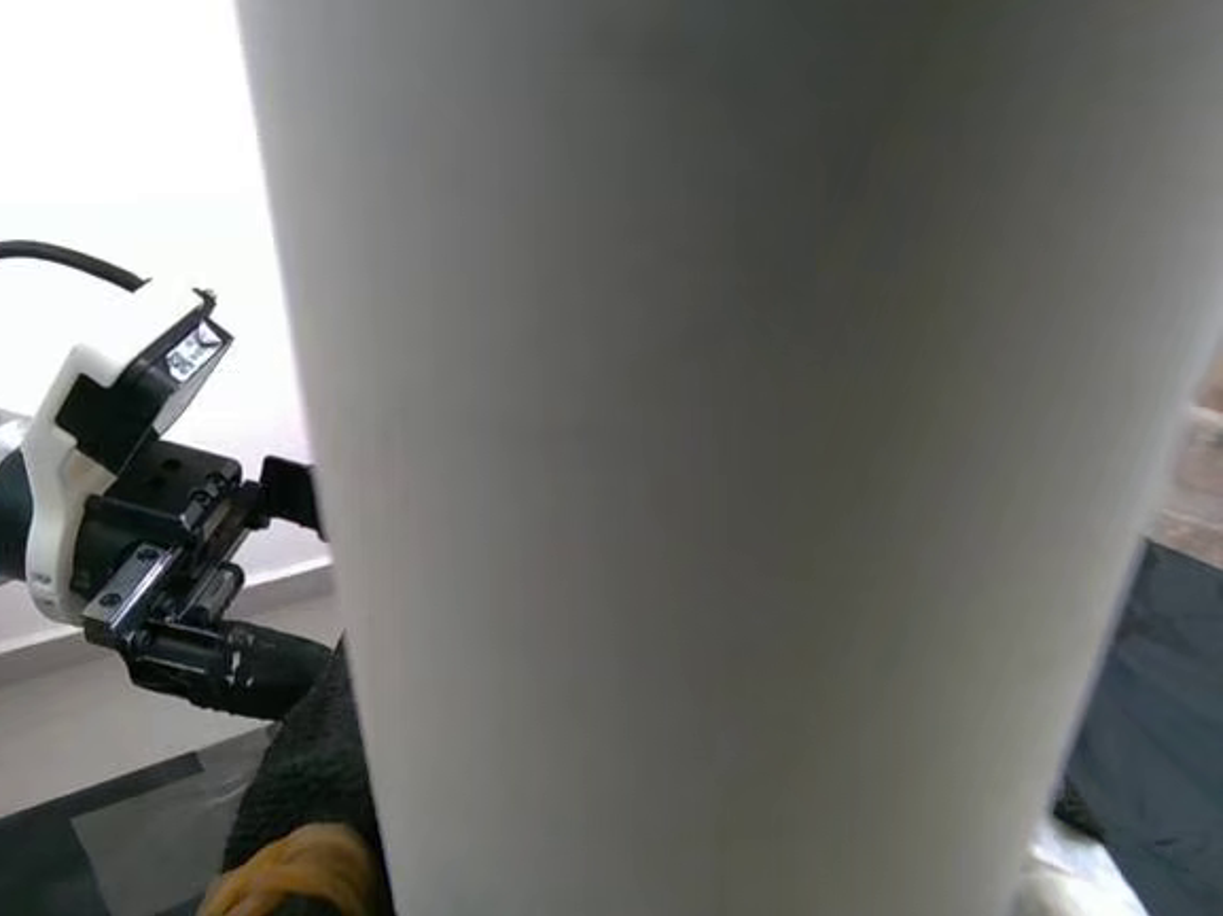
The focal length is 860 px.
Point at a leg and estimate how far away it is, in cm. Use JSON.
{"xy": [717, 512], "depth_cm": 4.8}
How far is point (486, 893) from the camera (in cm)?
6.3
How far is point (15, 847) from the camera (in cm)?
30.7
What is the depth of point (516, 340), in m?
0.047
